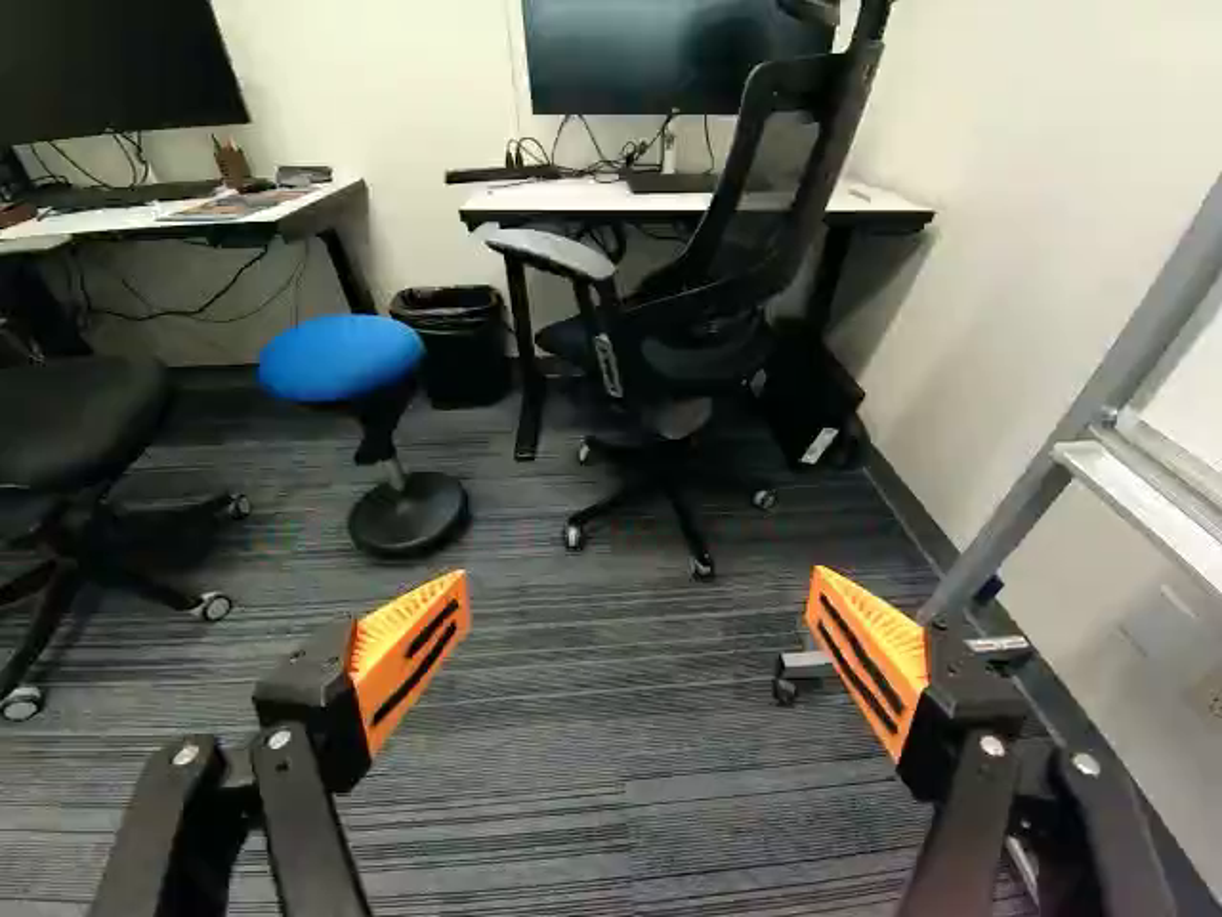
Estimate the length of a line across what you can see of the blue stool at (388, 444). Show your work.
True size ≈ 59.7 cm
Endpoints: (315, 320), (445, 539)
Size in the image = sqrt((445 - 315)^2 + (539 - 320)^2) = 255 px
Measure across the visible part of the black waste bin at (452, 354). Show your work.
True size ≈ 43.9 cm
Endpoints: (445, 289), (458, 407)
Size in the image = sqrt((458 - 445)^2 + (407 - 289)^2) = 119 px
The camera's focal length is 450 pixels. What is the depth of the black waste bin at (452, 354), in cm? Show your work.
Distance = focal length * true size / size in the image = 450 * 43.9 / 119 = 166.0 cm
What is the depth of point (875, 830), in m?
0.802
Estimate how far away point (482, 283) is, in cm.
172.4
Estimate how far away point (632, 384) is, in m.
0.911
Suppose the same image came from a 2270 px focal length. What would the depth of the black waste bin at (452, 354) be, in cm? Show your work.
Distance = focal length * true size / size in the image = 2270 * 43.9 / 119 = 837.4 cm
